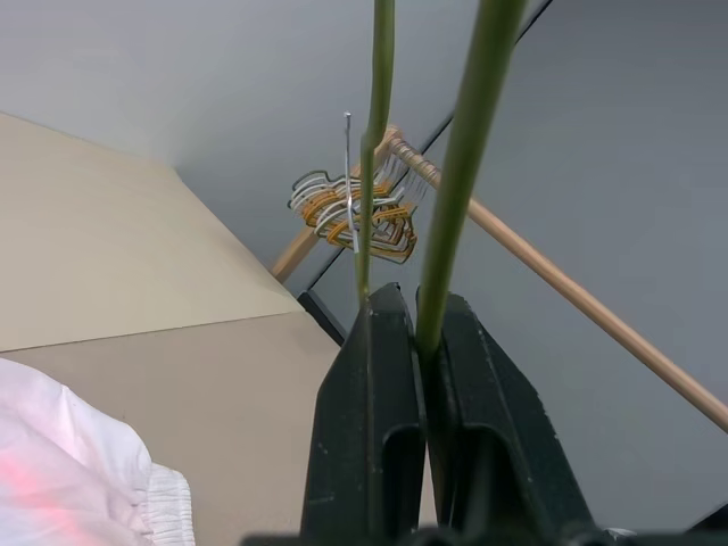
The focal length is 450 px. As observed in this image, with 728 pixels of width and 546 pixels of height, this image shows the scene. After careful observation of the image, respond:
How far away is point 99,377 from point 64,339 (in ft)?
0.14

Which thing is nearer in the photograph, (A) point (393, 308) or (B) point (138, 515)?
(A) point (393, 308)

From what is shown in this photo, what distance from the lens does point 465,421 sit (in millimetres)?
60

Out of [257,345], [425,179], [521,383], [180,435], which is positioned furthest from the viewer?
[425,179]

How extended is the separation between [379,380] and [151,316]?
17.05 inches

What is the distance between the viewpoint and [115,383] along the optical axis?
13.33 inches

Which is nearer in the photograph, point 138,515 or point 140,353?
point 138,515

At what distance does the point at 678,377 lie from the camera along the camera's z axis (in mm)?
604

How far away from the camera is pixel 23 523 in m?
0.22

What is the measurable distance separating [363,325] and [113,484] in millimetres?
266

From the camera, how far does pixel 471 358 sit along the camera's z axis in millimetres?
69

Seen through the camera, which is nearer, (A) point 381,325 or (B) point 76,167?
(A) point 381,325

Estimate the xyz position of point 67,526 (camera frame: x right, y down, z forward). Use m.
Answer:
(-0.155, 0.132, 0.229)

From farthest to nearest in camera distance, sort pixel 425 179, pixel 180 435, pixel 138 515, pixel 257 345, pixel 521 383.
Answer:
pixel 425 179 > pixel 257 345 > pixel 180 435 > pixel 138 515 > pixel 521 383

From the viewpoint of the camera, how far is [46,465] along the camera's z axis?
243 mm

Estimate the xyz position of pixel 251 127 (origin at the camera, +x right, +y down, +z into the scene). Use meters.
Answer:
(-0.222, -0.288, 0.878)

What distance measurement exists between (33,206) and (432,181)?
53.5 cm

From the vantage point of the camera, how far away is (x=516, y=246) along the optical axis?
67.8 centimetres

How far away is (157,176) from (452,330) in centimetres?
81.8

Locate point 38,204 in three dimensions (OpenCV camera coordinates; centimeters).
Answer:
(-34.2, -7.3, 46.1)

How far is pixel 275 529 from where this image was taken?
33.3cm

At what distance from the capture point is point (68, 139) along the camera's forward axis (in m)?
0.63

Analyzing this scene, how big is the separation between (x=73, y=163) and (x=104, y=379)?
0.39 m
